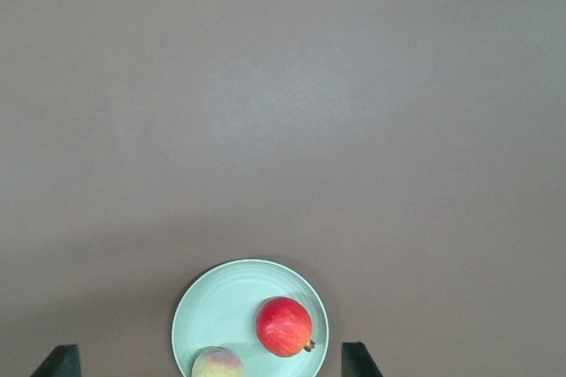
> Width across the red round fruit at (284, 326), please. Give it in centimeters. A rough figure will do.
8 centimeters.
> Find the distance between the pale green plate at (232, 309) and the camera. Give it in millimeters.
646 millimeters.
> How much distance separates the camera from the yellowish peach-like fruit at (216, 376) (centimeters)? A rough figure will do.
59 centimeters.
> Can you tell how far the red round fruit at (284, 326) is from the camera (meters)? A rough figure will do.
0.59 meters.
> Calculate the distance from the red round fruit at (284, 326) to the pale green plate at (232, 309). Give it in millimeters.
91 millimeters.
